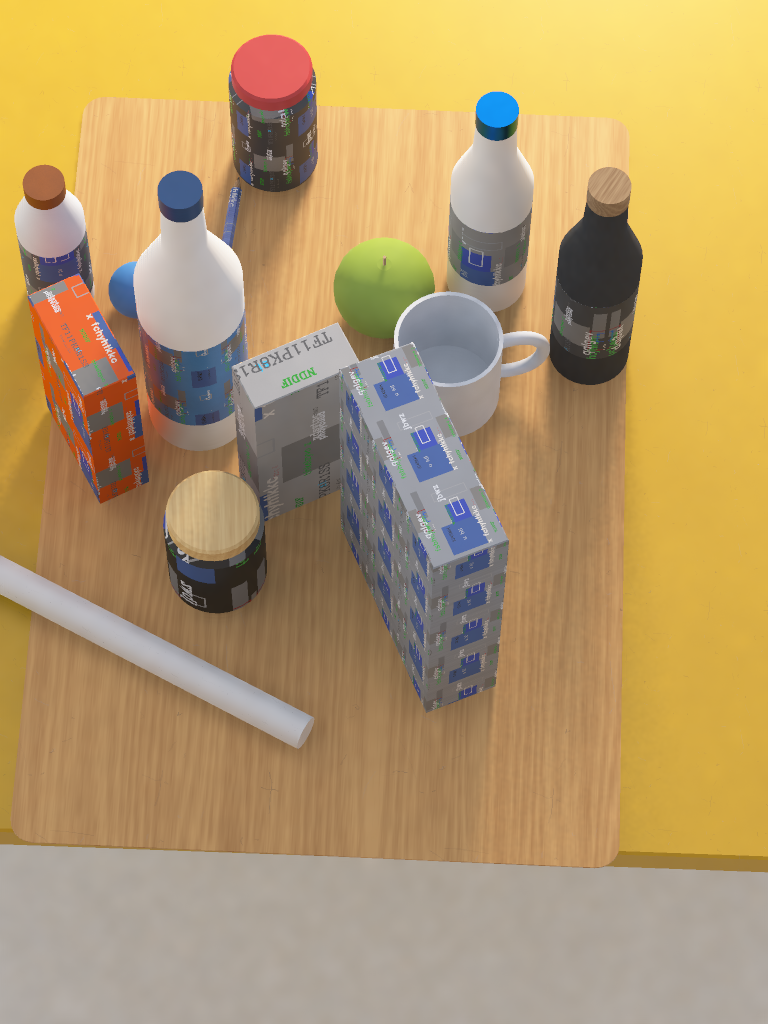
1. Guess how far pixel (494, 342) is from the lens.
Maybe 7.9 feet.
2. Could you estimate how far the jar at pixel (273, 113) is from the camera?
Approximately 7.9 feet.
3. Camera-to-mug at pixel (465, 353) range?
8.0 feet or so.
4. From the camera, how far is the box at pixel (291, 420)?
Looks like 7.5 feet.
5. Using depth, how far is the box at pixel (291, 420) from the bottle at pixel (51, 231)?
~0.8 feet
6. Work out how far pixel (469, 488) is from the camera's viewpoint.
It's about 7.0 feet away.
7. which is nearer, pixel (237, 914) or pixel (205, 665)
Pixel (205, 665) is closest.
